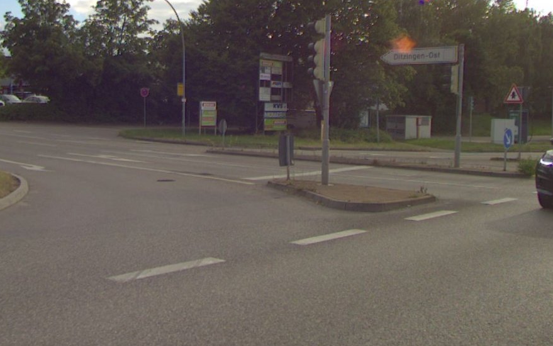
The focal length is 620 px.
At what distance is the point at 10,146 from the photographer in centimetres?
2559

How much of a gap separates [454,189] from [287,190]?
400 centimetres

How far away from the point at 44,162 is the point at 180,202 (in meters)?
10.5

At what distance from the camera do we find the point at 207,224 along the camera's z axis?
928 cm

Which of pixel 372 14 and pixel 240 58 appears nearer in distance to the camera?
pixel 240 58

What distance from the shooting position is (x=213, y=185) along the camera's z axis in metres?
14.7

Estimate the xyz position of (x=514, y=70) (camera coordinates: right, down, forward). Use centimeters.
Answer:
(2446, -1058, 7150)

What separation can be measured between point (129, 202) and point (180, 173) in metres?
6.49

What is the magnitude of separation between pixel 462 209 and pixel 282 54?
31.5 metres

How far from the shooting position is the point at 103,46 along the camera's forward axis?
174ft

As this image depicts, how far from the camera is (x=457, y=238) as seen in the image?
897 centimetres

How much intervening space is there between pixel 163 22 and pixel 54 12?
13768 mm

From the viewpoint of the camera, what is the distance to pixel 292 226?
960 cm

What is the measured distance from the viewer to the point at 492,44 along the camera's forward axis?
68.4 metres

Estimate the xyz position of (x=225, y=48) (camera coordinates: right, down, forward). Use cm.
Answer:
(-325, -763, 3963)

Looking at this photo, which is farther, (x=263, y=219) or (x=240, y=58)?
(x=240, y=58)

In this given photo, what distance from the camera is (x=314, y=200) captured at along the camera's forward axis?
12368 millimetres

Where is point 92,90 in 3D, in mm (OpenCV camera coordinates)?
(-15512, -6628, 51118)

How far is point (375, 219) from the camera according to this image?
10.5 m

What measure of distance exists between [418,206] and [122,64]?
43.1 metres

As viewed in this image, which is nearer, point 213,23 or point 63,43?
point 213,23

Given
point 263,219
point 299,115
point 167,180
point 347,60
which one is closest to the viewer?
point 263,219

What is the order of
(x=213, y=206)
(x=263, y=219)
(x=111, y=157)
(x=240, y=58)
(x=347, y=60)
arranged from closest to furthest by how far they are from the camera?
(x=263, y=219) → (x=213, y=206) → (x=111, y=157) → (x=240, y=58) → (x=347, y=60)
